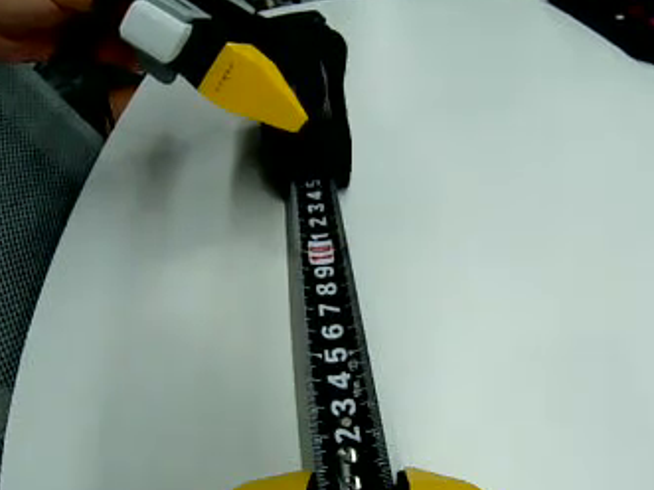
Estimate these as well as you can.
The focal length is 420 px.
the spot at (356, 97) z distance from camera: 274 mm
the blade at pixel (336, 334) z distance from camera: 143 mm
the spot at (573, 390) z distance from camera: 134 mm
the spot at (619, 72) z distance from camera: 286 mm
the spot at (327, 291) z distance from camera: 160 mm
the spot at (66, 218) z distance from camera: 277 mm
